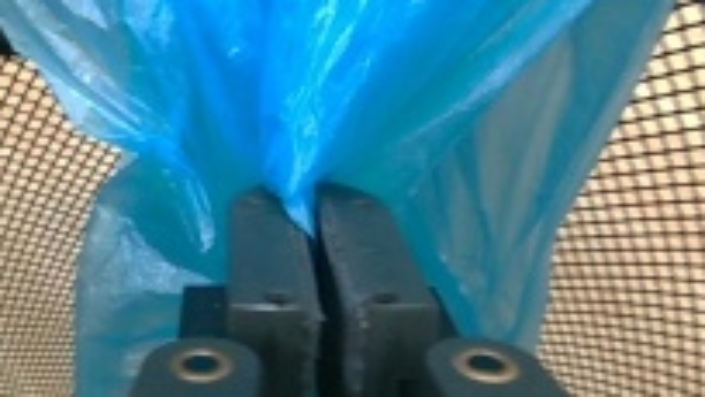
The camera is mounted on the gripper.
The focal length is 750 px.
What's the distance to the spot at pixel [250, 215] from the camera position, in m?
Roughly 0.096 metres
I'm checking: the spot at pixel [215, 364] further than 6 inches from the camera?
No
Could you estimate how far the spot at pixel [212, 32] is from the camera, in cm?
Roughly 9.7 centimetres
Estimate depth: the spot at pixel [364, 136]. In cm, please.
Roughly 10.3 centimetres
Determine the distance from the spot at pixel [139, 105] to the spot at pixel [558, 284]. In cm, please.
Roughly 28.8 centimetres
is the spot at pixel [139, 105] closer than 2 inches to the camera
No
